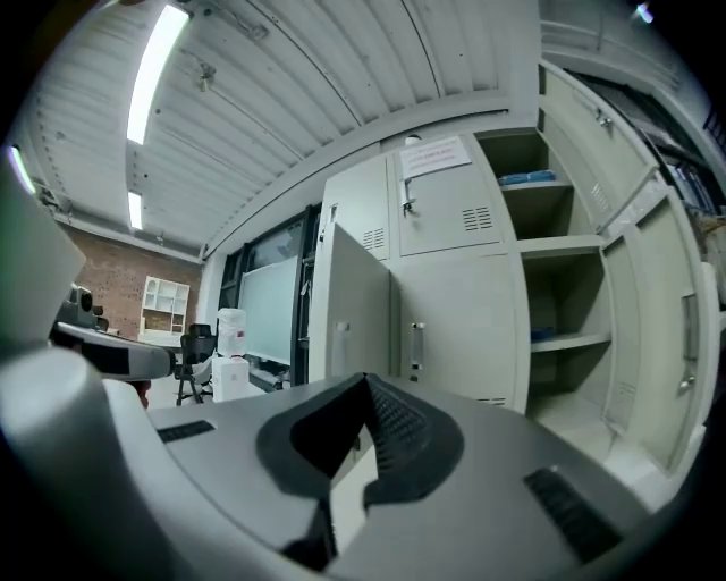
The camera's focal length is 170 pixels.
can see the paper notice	yes
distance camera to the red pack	not in the image
